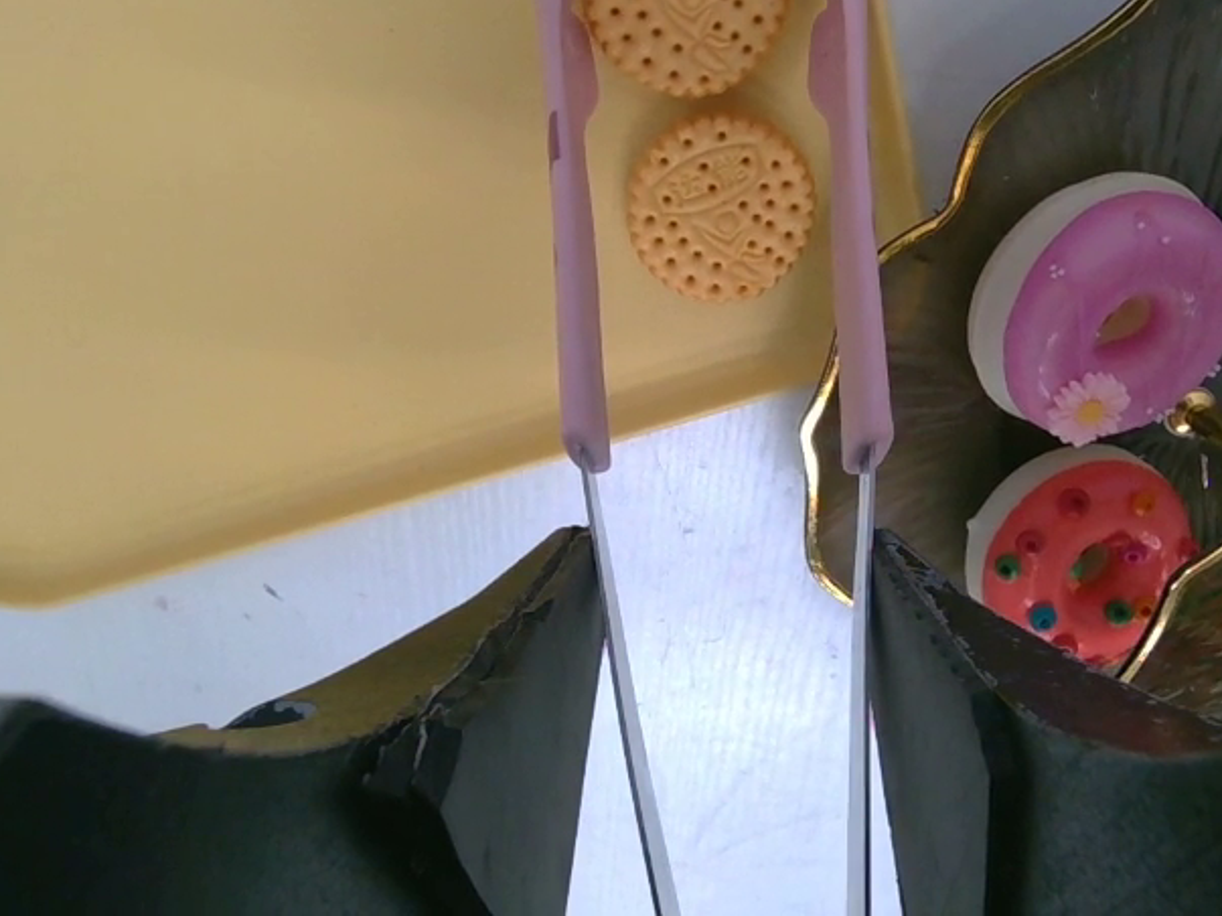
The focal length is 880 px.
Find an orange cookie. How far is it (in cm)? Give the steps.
Pixel: (720, 187)
Endpoints: (721, 114), (721, 300)
Size in the image = 300 - 114 = 186 px
Physical size ~ 4.7 cm
Depth = focal length * physical size / size in the image = 880 * 4.7 / 186 = 22.2 cm
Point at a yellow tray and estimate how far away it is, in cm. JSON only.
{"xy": [213, 343], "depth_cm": 24.3}
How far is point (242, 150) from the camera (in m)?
0.221
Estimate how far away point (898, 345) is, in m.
0.230
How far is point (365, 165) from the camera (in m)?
0.225
